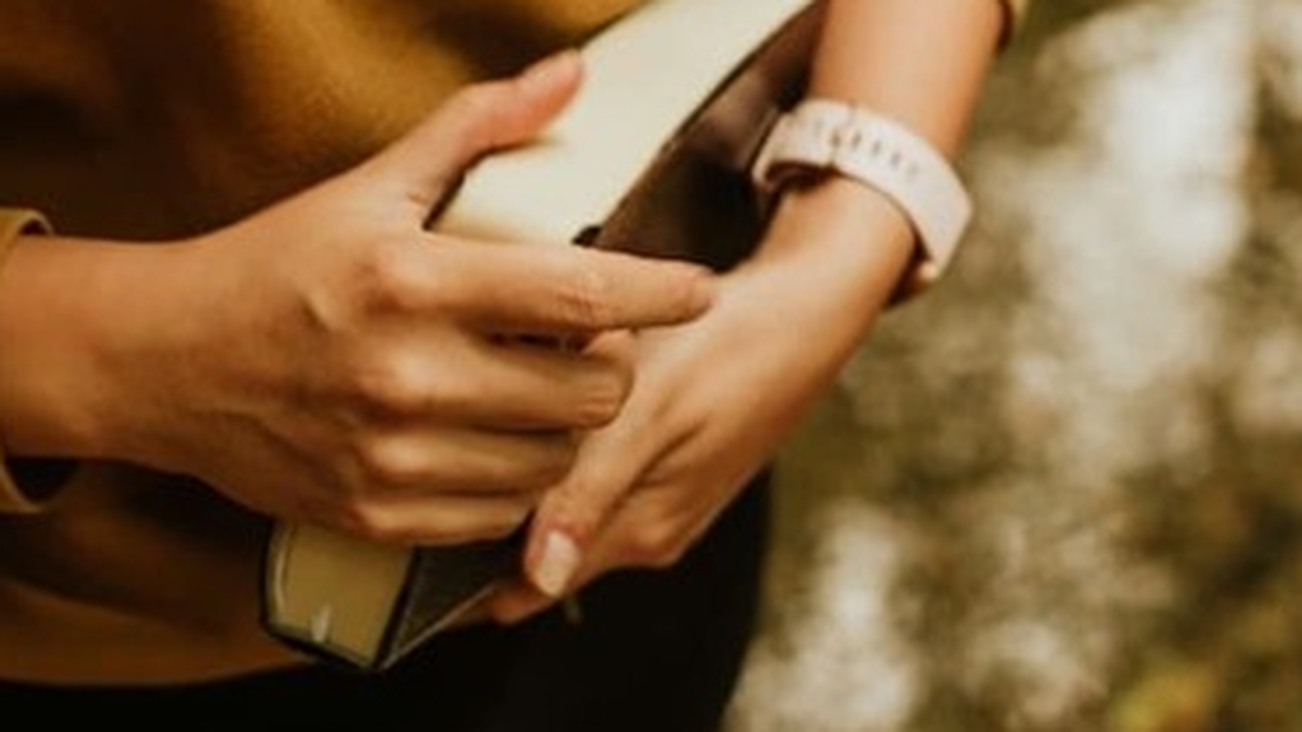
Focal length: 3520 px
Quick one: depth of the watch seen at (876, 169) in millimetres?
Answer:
965mm
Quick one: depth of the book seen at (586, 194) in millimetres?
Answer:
854mm
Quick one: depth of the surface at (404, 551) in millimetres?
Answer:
839mm
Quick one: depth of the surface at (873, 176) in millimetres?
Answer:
964mm
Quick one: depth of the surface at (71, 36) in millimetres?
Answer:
796mm
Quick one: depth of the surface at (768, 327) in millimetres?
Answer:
931mm
